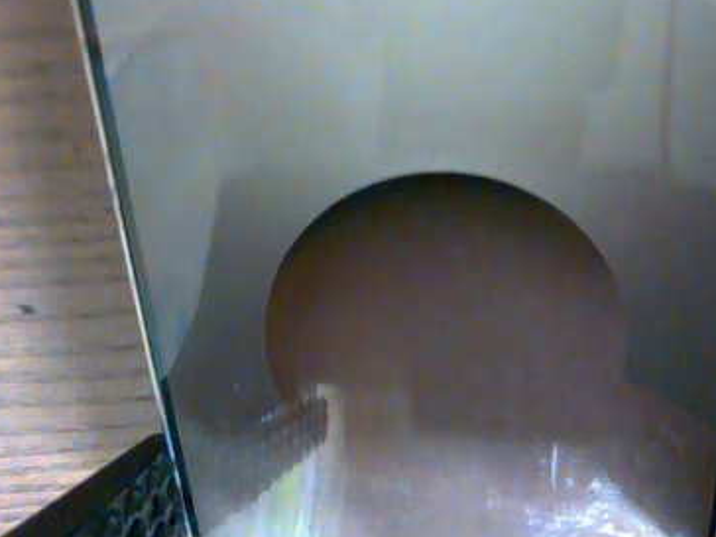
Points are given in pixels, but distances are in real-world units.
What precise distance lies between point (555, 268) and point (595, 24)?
3.0 centimetres

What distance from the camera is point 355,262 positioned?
8.3 cm

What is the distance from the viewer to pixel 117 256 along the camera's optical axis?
0.313ft

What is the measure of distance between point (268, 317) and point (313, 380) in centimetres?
1.1

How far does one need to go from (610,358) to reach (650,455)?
1.7 centimetres

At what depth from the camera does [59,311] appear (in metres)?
0.099

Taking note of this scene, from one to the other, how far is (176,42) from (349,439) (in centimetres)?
5.6

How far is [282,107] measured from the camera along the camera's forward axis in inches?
3.01

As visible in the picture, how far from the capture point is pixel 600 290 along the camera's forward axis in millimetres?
80

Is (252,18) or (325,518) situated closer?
(252,18)

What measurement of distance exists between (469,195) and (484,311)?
0.052 feet

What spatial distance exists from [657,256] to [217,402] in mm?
63

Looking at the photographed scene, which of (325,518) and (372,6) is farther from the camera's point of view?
(325,518)

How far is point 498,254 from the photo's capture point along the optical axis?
8.0cm

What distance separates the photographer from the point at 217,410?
0.093 meters

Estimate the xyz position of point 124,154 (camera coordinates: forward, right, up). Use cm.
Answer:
(8.2, -2.8, 1.4)

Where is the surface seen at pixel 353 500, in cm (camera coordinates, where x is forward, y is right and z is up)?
(9.7, 0.0, -3.4)

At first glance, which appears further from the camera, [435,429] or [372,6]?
[435,429]

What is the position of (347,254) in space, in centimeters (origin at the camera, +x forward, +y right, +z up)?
(8.2, -0.1, 0.2)

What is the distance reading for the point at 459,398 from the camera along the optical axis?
8.8cm

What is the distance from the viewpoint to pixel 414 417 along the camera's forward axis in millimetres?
91
